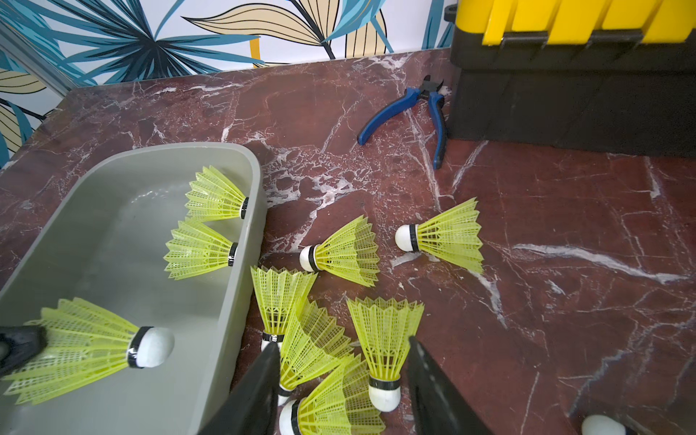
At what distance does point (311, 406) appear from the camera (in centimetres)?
18.3

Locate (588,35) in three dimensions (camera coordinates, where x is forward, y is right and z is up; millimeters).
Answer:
(172, 174, 118)

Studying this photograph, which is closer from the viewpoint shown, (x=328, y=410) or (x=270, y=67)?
(x=328, y=410)

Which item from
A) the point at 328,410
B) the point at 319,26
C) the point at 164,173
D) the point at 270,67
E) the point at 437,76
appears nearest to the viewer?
the point at 328,410

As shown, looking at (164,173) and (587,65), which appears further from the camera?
(164,173)

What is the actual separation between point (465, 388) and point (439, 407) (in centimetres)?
17.6

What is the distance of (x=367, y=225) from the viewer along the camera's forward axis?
0.817 ft

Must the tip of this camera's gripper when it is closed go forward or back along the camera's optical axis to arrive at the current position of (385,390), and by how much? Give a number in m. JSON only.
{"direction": "forward", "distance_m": 0.093}

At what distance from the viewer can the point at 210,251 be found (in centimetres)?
25.6

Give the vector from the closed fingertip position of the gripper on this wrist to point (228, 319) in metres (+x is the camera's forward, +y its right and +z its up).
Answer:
(0.102, -0.092, -0.029)

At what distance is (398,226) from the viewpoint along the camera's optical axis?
0.28 metres

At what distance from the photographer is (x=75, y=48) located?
1.706ft

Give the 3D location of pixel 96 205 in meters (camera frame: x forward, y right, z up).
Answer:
(0.322, -0.323, 0.011)

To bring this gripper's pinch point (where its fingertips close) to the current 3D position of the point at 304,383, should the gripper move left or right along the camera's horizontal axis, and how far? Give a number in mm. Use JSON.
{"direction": "left", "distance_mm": 35}

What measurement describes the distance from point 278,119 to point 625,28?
14.75 inches

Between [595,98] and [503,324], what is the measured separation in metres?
0.21

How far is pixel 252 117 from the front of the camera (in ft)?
1.33

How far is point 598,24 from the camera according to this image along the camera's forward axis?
170 millimetres

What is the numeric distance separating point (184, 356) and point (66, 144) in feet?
1.64

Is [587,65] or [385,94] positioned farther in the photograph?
[385,94]

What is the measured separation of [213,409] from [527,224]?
0.33 m

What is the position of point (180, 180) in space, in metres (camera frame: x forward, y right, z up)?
(0.348, -0.230, 0.045)

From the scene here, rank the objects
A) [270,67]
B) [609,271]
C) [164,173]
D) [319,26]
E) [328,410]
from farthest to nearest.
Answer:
[270,67] > [319,26] > [164,173] > [609,271] > [328,410]

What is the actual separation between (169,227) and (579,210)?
0.48m

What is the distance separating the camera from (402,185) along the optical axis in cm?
29.8

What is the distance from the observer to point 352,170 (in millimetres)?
322

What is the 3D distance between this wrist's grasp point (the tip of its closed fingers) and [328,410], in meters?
0.11
